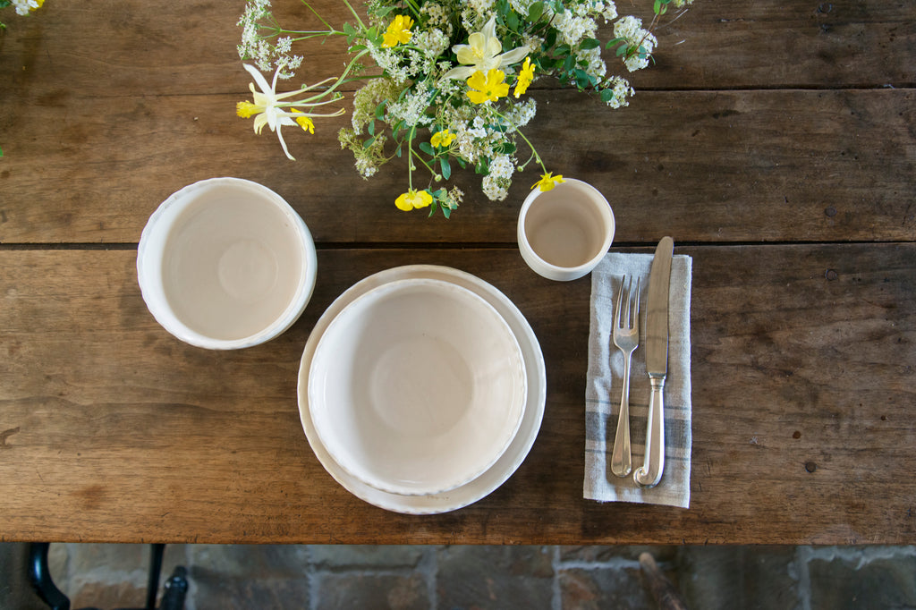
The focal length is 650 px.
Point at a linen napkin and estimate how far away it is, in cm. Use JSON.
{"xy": [640, 385], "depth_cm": 65.5}
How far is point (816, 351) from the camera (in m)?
0.664
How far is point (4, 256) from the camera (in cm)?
69.5
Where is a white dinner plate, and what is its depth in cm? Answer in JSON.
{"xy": [515, 446], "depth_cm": 61.1}
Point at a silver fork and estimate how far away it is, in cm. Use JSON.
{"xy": [627, 347], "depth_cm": 65.3}
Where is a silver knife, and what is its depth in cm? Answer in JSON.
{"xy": [657, 364], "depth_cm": 64.3}
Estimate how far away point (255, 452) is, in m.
0.657
